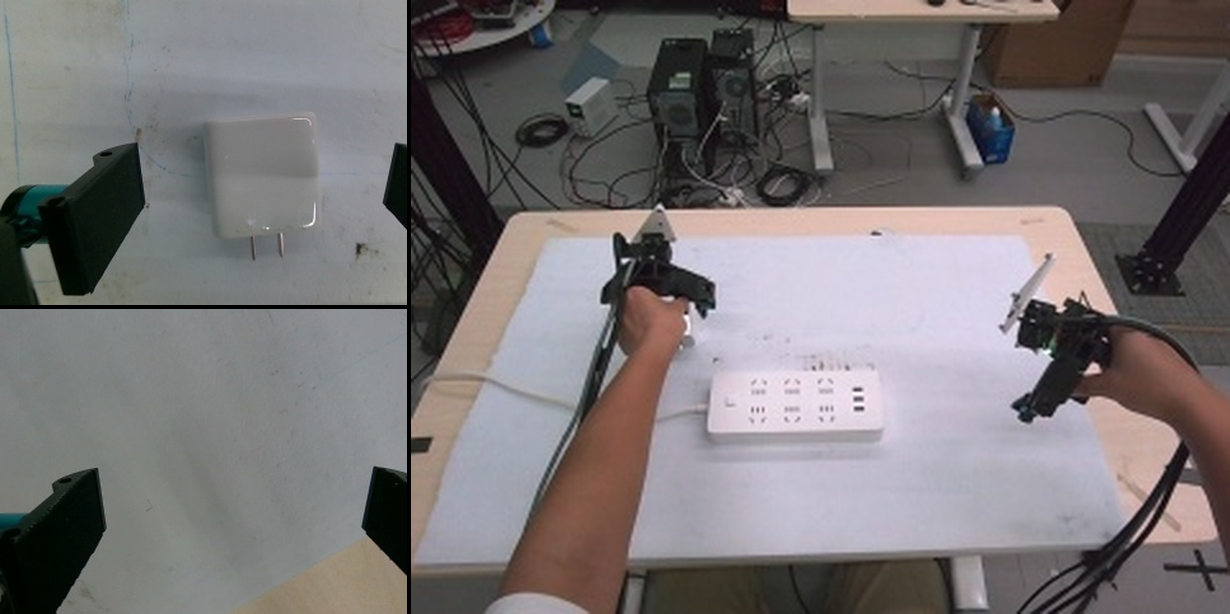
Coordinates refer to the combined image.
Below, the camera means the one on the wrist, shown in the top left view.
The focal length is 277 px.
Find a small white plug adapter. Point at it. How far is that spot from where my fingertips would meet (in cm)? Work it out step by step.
Where the fingertips would meet: pixel (263, 171), depth ~ 11.4 cm
Small white plug adapter: pixel (262, 174), depth ~ 10.9 cm
Forward = object depth - fingertip depth = 10.9 - 11.4 = -0.5 cm
Right of the fingertips ~ 0.0 cm
Down from the fingertips ~ 0.1 cm
Straight-line distance = sqrt(forward**2 + right**2 + down**2) = sqrt((-0.5)**2 + 0.0**2 + 0.1**2) = 0.5 cm
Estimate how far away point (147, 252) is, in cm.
13.7
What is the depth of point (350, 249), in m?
0.143
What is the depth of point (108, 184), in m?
0.080
